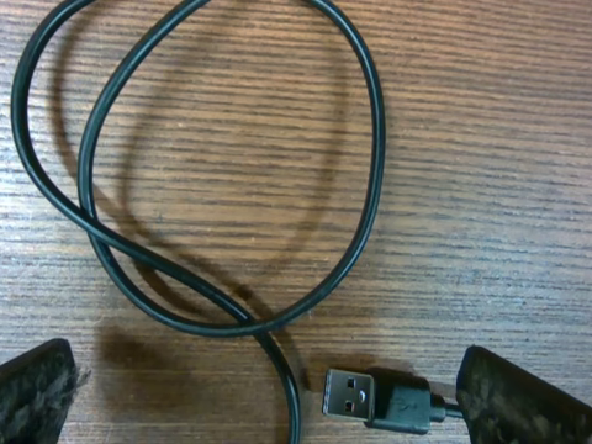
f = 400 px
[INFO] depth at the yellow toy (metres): not found
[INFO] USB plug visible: true
